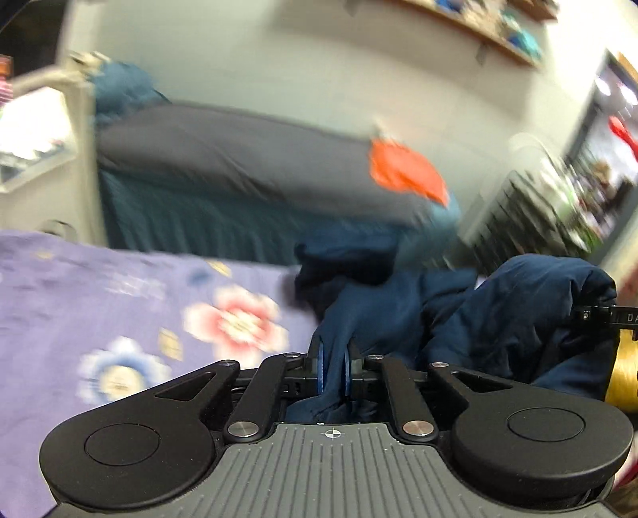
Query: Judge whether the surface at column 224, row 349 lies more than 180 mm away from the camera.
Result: Yes
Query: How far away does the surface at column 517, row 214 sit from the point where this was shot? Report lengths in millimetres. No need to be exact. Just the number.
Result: 1208
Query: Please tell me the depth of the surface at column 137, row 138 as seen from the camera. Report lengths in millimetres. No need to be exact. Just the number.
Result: 892
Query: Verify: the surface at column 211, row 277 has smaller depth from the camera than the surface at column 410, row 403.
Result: No
